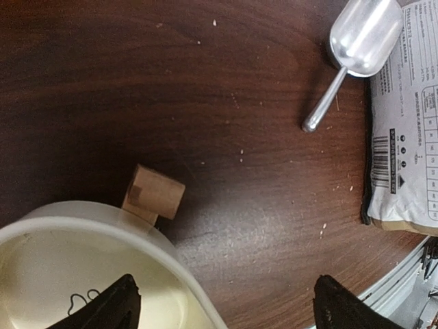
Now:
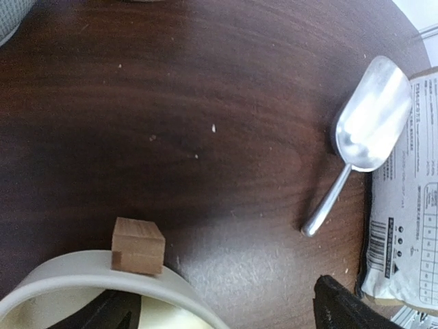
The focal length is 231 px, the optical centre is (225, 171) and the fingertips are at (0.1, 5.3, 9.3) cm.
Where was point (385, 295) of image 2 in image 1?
[392, 216]
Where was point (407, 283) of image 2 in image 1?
[414, 196]
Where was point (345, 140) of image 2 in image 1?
[340, 52]
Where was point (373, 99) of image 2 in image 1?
[364, 19]
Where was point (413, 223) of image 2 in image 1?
[414, 129]
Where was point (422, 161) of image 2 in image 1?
[417, 69]
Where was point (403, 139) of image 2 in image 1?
[397, 54]
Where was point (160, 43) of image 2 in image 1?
out of view
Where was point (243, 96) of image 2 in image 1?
[241, 3]
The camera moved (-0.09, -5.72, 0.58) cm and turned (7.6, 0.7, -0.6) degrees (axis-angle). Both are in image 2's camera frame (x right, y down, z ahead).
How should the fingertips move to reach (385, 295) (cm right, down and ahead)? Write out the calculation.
In image 1: (392, 216)
Lens distortion: too large to triangulate
Depth by eye: about 17.5 cm
Right of the camera: about 16.6 cm
Down from the camera: about 12.7 cm
From the fingertips = (right, down, depth) - fingertips = (16.6, 12.7, 17.5) - (0.1, 5.3, 9.3) = (16.5, 7.4, 8.2) cm
Between the fingers? no
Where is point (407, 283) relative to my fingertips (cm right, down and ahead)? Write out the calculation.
In image 1: (414, 196)
Lens distortion: too large to triangulate
Depth by eye: about 14.8 cm
Right of the camera: about 16.6 cm
Down from the camera: about 10.2 cm
From the fingertips = (right, down, depth) - fingertips = (16.6, 10.2, 14.8) - (0.1, 5.3, 9.3) = (16.5, 4.9, 5.5) cm
Between the fingers? no
